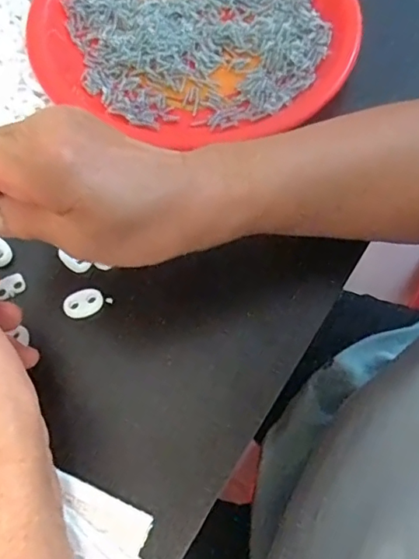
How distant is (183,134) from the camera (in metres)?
0.357

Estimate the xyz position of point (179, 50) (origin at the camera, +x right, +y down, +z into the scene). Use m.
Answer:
(-0.022, -0.165, 0.374)

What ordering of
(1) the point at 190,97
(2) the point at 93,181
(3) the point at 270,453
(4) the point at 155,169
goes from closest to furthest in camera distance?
(2) the point at 93,181
(4) the point at 155,169
(1) the point at 190,97
(3) the point at 270,453

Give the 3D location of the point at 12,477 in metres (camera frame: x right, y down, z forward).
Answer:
(-0.071, 0.072, 0.195)

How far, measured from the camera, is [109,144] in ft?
0.763

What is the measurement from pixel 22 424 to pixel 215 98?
257 mm

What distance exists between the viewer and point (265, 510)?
417mm

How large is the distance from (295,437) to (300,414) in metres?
0.018

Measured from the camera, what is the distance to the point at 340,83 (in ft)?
1.116

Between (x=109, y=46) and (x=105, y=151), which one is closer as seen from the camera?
(x=105, y=151)

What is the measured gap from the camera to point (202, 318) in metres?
0.450

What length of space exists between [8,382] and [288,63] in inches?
11.35

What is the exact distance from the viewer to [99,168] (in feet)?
0.724

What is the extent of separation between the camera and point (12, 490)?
0.194 metres

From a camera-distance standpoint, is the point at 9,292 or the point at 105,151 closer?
the point at 105,151

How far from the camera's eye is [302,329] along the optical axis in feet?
1.496

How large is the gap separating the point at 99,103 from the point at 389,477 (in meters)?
0.290

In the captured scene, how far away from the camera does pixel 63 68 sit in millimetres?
369

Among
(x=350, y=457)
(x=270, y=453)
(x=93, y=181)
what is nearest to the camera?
(x=93, y=181)

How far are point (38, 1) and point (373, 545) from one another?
1.311 feet

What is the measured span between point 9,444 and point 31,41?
29.0 cm

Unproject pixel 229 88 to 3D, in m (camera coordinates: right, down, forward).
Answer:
(0.014, -0.135, 0.369)
